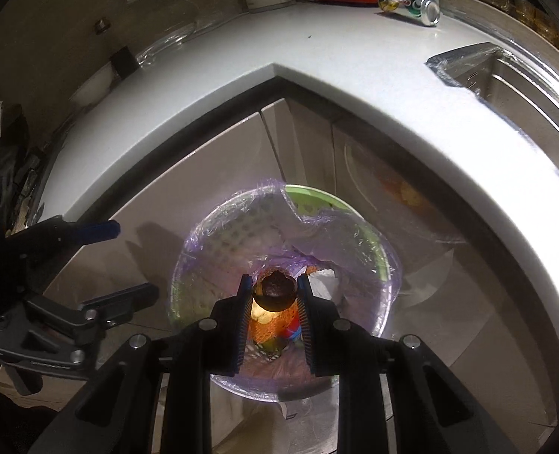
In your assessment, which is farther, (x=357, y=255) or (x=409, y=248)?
(x=357, y=255)

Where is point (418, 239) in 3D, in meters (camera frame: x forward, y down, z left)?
(0.188, 0.012, -0.130)

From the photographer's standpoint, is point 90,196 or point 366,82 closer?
point 366,82

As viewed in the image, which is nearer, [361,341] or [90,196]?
[361,341]

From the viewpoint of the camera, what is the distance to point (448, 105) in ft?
0.382

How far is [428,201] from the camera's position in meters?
0.147

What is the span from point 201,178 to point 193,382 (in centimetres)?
25.4

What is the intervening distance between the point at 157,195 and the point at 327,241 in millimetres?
220

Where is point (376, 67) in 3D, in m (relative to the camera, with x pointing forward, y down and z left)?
(0.154, -0.140, -0.087)

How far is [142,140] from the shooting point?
7.25 inches

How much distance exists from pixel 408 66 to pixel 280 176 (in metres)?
0.242

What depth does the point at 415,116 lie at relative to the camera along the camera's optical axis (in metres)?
0.118

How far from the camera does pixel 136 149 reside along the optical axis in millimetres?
186

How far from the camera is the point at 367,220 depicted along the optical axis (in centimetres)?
27.1

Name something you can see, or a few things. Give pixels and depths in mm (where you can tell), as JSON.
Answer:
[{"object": "steel sink", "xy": [518, 90]}, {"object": "bin", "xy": [312, 198], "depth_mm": 289}, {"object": "table", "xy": [350, 70], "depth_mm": 156}]

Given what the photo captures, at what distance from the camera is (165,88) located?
242mm

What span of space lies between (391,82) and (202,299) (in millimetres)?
335

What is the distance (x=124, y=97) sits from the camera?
0.307 meters
